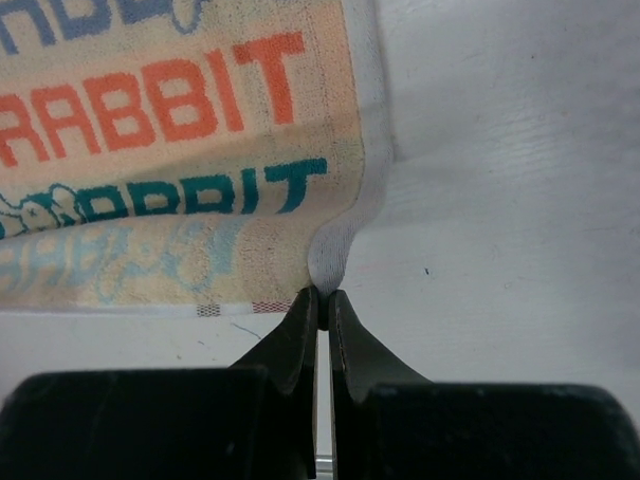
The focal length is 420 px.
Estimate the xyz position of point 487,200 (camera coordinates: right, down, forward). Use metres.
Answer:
(0.083, -0.020, 0.205)

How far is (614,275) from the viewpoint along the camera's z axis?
0.205m

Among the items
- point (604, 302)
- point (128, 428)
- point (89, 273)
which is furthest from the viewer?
point (89, 273)

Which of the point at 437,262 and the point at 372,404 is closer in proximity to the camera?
the point at 372,404

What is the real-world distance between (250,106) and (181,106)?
39 mm

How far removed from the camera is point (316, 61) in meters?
0.192

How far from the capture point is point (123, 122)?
0.770 ft

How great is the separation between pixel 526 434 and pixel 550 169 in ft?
0.624

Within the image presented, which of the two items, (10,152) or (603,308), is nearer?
(603,308)

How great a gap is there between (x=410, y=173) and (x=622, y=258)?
0.367ft

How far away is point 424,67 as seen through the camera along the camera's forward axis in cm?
18.5

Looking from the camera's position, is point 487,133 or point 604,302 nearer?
point 487,133

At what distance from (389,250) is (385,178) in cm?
4.4

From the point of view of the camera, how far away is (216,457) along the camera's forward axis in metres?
0.030

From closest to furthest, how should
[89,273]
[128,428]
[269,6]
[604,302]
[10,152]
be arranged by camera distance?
[128,428]
[269,6]
[604,302]
[89,273]
[10,152]

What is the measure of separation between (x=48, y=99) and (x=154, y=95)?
75 millimetres

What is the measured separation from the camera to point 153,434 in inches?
1.21

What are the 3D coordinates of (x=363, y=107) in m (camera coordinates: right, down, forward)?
(0.020, -0.062, 0.195)

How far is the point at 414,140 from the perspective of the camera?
0.202 m

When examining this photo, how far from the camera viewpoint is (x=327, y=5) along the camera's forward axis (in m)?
0.182

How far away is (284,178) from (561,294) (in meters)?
0.160

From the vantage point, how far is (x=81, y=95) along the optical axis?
236mm

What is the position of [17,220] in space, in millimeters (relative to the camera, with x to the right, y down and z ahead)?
(-212, -14, 293)
